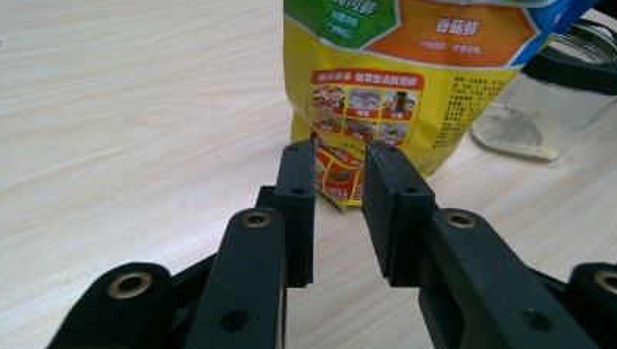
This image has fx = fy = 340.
[INFO] measured distance the point at (163, 77) to the point at (82, 265) (meters): 0.160
[INFO] camera-to-point at (121, 47) distance (meters): 0.295
[INFO] dist the point at (262, 140) to the point at (525, 277) (meters): 0.205
[INFO] the point at (262, 140) depth value (meters): 0.245
[INFO] farther one between the point at (353, 243) and the point at (163, 77): point at (163, 77)
[INFO] the point at (547, 79) z-depth (meters): 0.211
